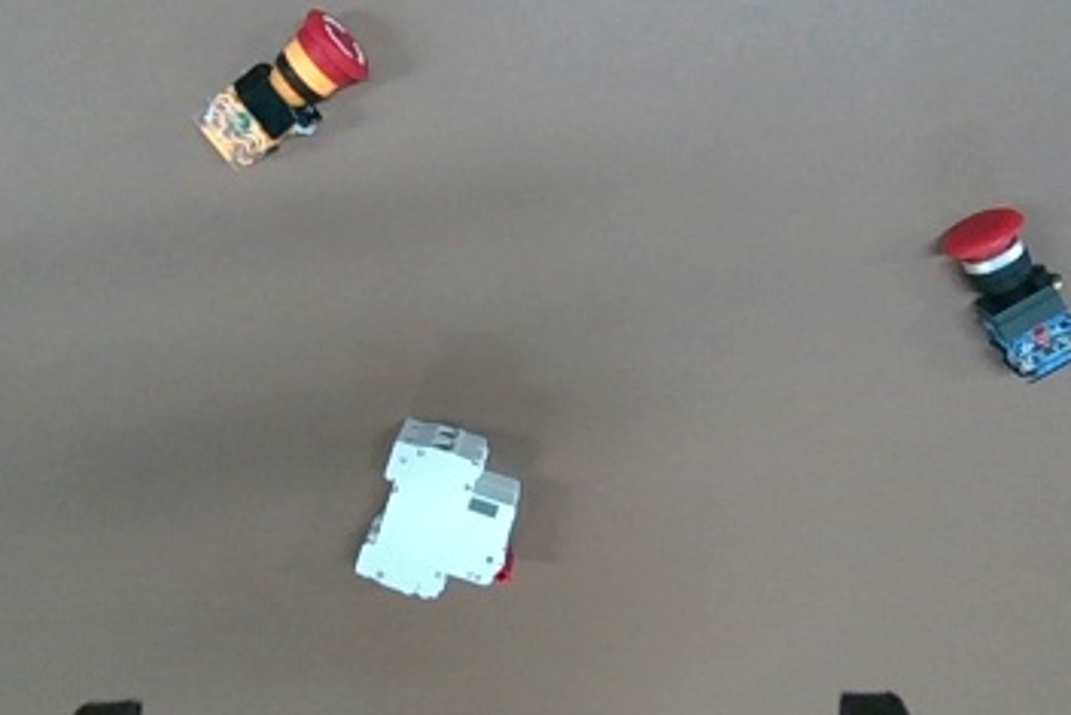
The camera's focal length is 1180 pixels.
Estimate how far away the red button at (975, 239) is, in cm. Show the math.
Physical size ~ 3.7 cm
Edge pixels: (948, 253), (1021, 217)
Apparent size = sqrt((1021 - 948)**2 + (253 - 217)**2) = 81 px
Distance from the camera = focal length * physical size / apparent size = 1180 * 3.7 / 81 = 53.9 cm
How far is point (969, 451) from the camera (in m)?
0.592
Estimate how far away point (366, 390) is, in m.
0.594
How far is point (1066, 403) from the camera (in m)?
0.585
